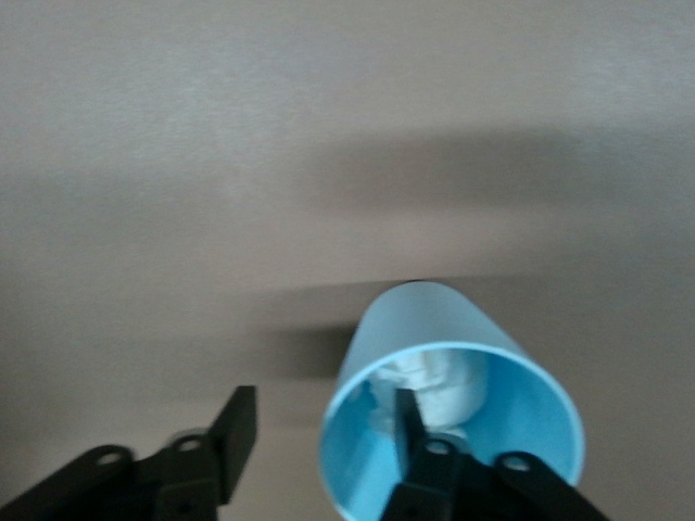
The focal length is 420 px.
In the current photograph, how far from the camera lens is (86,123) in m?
0.178

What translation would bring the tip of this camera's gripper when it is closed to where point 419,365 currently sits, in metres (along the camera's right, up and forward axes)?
(0.039, 0.021, 0.011)

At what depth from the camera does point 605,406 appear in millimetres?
208

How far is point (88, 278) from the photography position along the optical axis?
0.199m

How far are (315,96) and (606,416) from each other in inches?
8.14

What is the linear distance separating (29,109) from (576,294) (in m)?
0.253

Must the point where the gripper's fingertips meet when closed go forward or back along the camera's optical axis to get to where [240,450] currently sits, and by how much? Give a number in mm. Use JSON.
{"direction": "back", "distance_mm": 20}

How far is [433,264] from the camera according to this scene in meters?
0.190

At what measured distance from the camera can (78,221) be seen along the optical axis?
191mm

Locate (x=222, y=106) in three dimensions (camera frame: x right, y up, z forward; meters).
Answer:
(-0.053, 0.066, 0.174)

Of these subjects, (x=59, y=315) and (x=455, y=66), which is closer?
(x=455, y=66)

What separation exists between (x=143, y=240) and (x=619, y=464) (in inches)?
10.35

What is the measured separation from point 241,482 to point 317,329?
104mm

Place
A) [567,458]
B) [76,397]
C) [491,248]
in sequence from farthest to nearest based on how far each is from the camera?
[76,397] → [491,248] → [567,458]

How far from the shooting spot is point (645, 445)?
21.3cm

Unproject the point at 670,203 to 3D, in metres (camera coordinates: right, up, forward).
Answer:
(0.136, 0.026, 0.178)

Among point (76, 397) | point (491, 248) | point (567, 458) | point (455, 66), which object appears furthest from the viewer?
point (76, 397)

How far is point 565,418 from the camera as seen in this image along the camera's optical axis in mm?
124

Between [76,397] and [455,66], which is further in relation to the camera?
[76,397]

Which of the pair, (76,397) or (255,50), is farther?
(76,397)

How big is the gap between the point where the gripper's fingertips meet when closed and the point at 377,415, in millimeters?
23

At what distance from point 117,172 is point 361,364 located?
0.453ft

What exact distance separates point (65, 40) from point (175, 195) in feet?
0.239

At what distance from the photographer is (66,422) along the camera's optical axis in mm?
224

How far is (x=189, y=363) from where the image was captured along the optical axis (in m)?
0.210

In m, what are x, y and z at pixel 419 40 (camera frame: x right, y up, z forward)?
(0.027, 0.088, 0.164)

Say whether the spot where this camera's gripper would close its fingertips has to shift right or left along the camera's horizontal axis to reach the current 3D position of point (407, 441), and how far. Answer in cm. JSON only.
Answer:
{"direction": "right", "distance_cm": 2.7}
